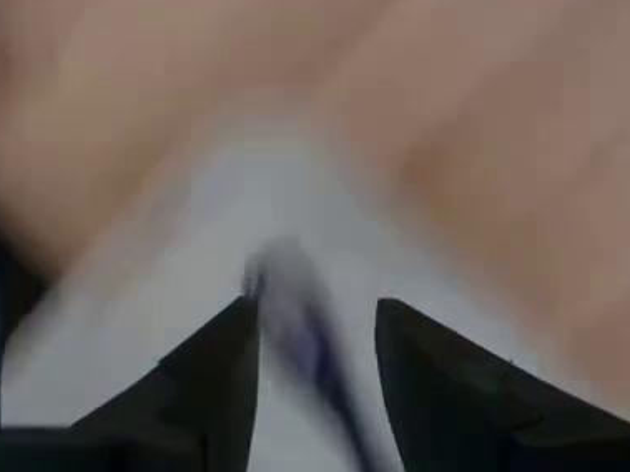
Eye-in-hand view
Q: How far does the camera sit from the white tray @ (157,263)?
A: 24.4 cm.
Q: Compute the lateral displacement of the white tray @ (157,263) from the center of the fingertips.
A: Left 6.4 cm.
